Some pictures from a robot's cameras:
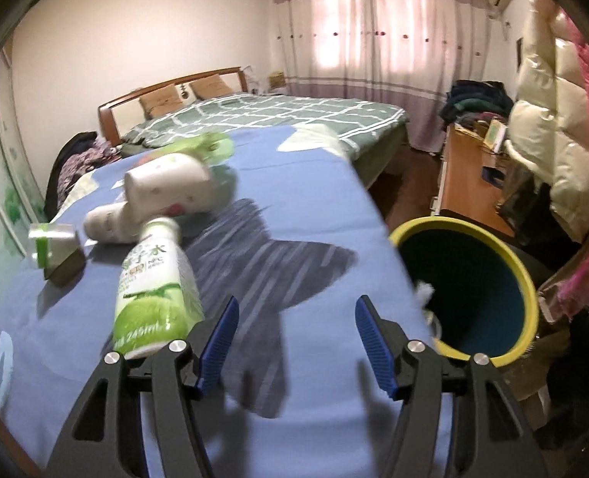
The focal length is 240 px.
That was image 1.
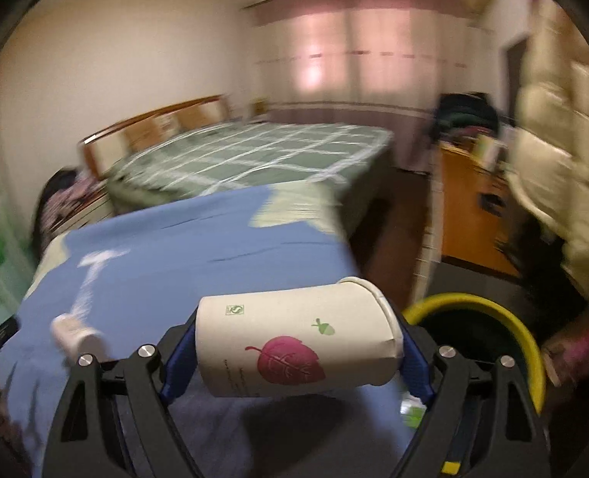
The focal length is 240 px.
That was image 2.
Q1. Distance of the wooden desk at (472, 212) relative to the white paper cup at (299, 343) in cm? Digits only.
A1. 86.2

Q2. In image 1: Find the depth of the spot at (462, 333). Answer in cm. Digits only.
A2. 31.5

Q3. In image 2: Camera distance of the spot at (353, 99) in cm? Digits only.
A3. 245.0

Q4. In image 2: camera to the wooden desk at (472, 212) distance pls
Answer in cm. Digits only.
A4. 65.8

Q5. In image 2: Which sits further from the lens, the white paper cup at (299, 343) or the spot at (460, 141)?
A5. spot at (460, 141)

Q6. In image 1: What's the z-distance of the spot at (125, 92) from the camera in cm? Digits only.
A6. 154.4

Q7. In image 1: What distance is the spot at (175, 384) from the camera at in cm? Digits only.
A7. 5.4

